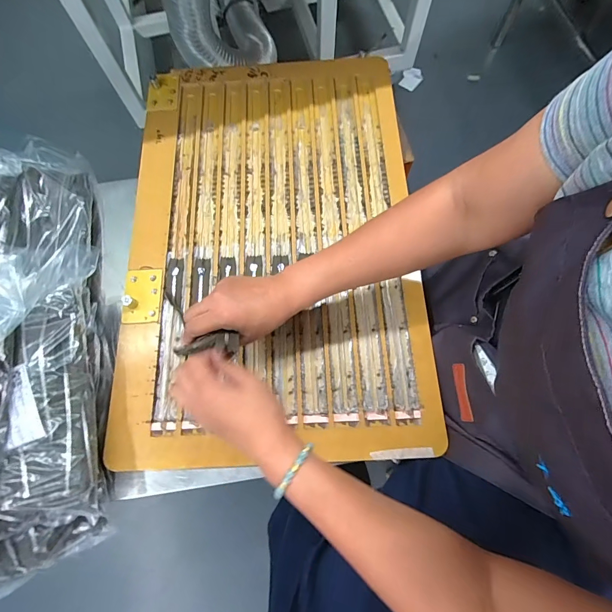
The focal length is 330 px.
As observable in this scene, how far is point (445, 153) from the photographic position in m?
1.774

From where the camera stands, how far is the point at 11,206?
1.712ft

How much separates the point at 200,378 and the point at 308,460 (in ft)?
0.434

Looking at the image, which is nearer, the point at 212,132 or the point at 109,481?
the point at 109,481

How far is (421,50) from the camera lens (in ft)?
4.370

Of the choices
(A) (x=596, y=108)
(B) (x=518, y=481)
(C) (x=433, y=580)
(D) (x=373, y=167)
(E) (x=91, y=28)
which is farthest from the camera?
(E) (x=91, y=28)

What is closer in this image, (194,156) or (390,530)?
(390,530)

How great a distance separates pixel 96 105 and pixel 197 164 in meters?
1.158

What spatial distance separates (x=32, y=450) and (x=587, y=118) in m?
0.599

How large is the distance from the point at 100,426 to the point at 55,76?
142.5 centimetres

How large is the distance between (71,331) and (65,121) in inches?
55.20

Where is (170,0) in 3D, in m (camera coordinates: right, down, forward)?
(-0.324, -0.734, 0.803)

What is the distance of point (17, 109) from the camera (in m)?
1.283

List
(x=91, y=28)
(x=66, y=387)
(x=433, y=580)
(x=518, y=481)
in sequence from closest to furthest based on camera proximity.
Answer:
(x=433, y=580), (x=518, y=481), (x=66, y=387), (x=91, y=28)

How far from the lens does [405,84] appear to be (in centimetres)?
143.1

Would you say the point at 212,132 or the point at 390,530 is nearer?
the point at 390,530

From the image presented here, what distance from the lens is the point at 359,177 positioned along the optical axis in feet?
1.846

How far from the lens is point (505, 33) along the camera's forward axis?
146.5 cm

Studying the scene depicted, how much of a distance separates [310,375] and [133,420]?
24.9cm

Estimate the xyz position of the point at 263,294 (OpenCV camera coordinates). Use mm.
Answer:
(-49, -14, 384)

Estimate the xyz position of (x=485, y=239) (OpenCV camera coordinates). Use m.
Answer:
(0.186, -0.069, 0.347)

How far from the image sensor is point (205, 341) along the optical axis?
36.6 centimetres

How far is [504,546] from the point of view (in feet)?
1.110
